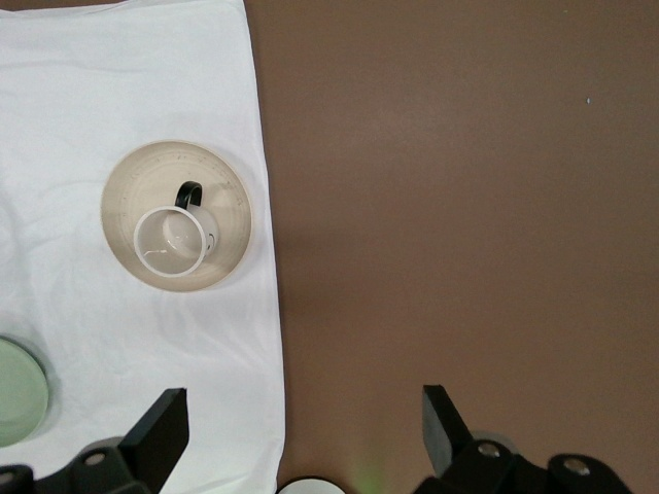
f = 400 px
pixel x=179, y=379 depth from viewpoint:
65.7 centimeters
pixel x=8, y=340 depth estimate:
64.6 centimeters
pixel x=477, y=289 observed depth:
62.9 centimeters
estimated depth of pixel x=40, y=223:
61.2 centimeters
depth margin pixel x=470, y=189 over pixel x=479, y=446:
49.3 centimeters
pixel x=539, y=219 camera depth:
60.7 centimeters
